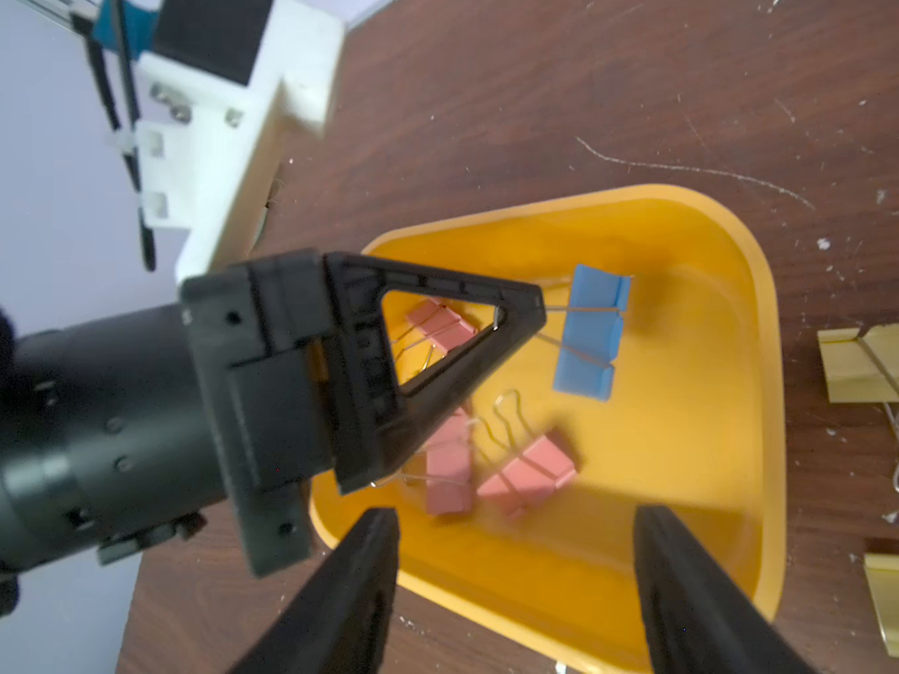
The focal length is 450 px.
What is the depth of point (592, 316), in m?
0.19
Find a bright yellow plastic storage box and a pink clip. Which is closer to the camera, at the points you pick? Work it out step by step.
Bright yellow plastic storage box: at (681, 444), depth ≈ 20.8 cm
Pink clip: at (540, 468), depth ≈ 23.3 cm
Comparison: 20.8 < 23.3
Answer: bright yellow plastic storage box
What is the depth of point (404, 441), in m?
0.14
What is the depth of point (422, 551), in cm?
21.7
